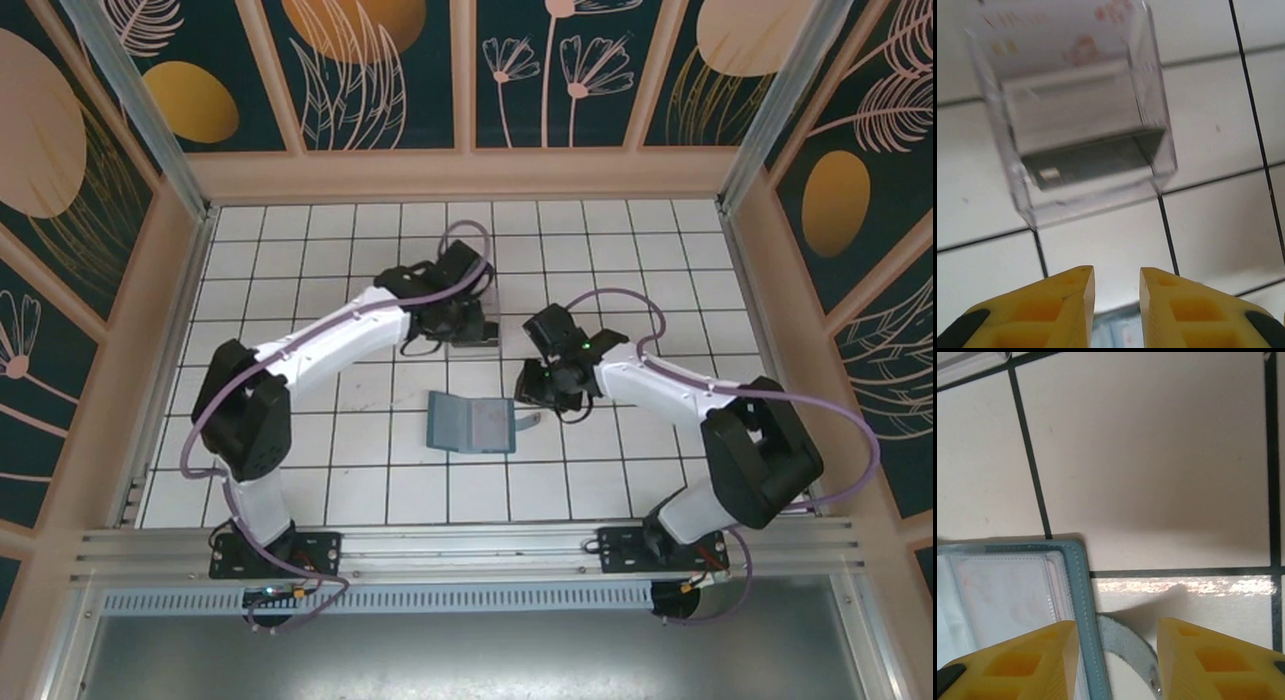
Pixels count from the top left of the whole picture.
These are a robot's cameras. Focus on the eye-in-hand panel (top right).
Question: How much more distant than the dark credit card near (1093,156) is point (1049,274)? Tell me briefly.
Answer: About 1.4 in further away.

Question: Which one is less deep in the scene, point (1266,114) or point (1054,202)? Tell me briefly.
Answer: That would be point (1054,202).

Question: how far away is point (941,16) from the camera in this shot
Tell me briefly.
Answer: 8.0 in, roughly.

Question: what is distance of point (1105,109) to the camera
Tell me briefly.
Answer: 8.8 in.

